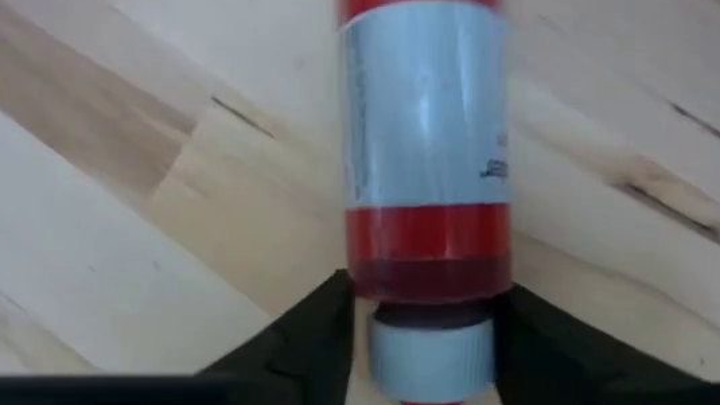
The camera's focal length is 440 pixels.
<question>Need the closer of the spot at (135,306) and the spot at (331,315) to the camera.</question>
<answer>spot at (331,315)</answer>
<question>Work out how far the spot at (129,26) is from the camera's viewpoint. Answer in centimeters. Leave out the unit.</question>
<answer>11.5</answer>
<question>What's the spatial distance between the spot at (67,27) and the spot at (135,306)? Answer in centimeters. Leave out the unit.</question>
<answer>7.5</answer>
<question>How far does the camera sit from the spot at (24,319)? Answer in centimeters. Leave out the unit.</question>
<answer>12.3</answer>
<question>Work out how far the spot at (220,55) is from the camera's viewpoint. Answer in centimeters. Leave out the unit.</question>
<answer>11.1</answer>
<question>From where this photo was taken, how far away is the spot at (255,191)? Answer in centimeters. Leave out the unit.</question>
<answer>11.0</answer>
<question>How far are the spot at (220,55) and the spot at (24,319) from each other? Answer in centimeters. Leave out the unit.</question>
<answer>9.1</answer>
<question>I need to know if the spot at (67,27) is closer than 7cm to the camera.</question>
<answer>no</answer>
